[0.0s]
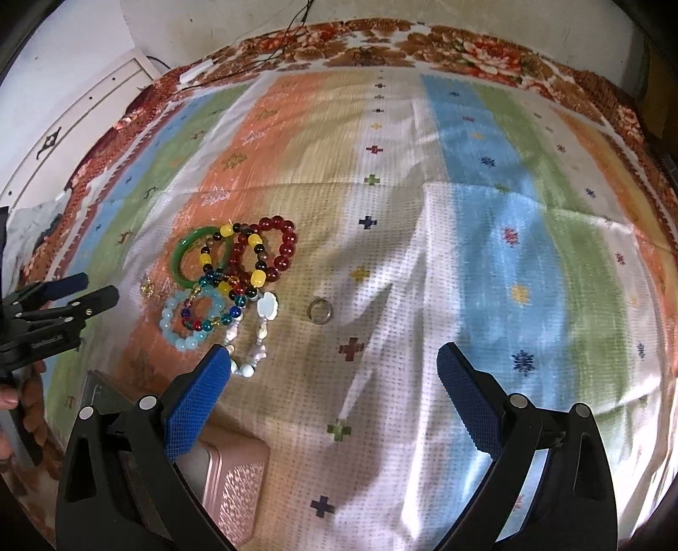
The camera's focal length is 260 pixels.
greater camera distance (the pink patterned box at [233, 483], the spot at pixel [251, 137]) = The spot at pixel [251, 137]
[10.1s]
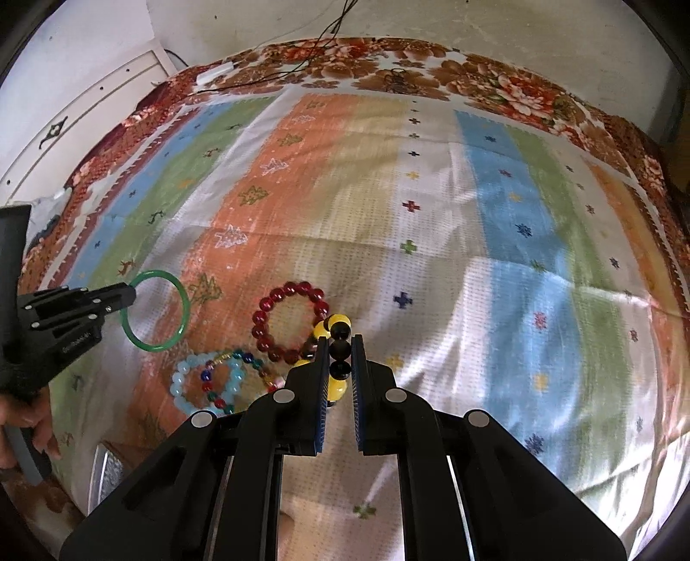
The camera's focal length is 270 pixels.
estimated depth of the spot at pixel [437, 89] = 0.485 metres
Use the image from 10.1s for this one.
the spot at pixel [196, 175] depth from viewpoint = 0.345 metres
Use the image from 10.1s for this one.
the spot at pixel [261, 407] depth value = 0.068 metres
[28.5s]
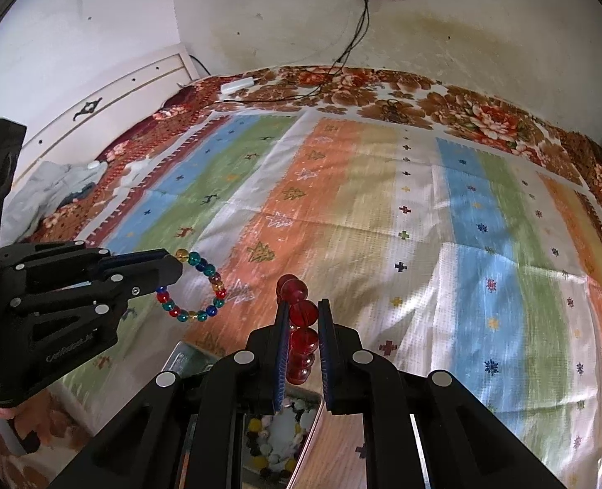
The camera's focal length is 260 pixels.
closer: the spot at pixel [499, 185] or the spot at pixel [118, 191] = The spot at pixel [499, 185]
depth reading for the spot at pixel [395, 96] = 0.720 metres
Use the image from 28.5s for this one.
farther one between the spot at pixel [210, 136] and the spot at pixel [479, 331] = The spot at pixel [210, 136]
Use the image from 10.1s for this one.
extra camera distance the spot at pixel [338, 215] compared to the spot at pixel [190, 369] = 0.081 metres
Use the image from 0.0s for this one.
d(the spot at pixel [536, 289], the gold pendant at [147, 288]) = 0.388 metres
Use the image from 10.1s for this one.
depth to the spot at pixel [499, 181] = 0.305 metres
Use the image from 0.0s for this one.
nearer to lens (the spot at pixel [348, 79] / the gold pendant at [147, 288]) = The gold pendant at [147, 288]
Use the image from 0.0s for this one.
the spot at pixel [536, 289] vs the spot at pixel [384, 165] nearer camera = The spot at pixel [536, 289]
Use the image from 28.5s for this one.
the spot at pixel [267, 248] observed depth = 0.363 metres
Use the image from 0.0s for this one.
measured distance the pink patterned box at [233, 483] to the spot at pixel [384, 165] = 0.311 metres
